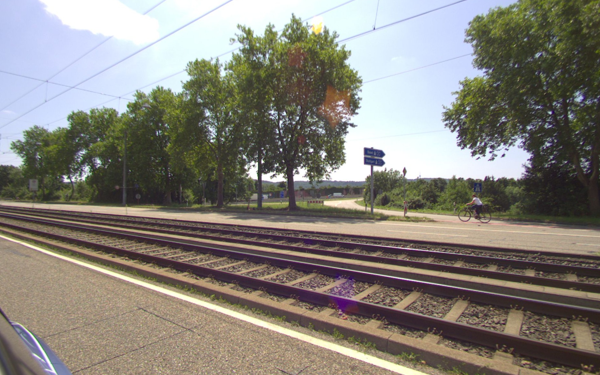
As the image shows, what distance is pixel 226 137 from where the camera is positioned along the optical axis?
36377 mm

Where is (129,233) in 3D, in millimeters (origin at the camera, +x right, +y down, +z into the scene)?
(-7461, 1948, 14404)

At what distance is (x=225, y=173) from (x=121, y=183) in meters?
26.7

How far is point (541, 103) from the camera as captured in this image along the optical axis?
22.1 metres

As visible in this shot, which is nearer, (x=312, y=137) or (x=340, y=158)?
(x=312, y=137)

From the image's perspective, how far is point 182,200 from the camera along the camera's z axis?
196 ft

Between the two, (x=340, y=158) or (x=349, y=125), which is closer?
(x=349, y=125)

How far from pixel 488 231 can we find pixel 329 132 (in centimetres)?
1529

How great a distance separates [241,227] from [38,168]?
84813mm

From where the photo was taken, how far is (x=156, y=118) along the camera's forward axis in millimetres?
51130

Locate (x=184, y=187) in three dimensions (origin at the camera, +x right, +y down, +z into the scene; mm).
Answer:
(-19304, -2, 54911)

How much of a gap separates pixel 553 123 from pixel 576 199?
608cm

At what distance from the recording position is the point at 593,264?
6.84 meters

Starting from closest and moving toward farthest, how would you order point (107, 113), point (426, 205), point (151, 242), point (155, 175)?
1. point (151, 242)
2. point (426, 205)
3. point (155, 175)
4. point (107, 113)

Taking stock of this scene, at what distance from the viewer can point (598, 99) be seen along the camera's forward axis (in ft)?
69.3

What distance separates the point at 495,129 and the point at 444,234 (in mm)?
14018

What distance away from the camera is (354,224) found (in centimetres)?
1866

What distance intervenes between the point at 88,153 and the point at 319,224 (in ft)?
207

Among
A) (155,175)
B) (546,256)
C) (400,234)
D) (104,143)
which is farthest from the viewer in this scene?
(104,143)

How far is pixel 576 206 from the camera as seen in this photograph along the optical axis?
23.7m

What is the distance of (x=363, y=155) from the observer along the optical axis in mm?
21924

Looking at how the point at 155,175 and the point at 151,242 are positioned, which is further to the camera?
the point at 155,175

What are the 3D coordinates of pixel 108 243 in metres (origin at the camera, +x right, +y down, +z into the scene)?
(-6.57, 1.87, 11.32)
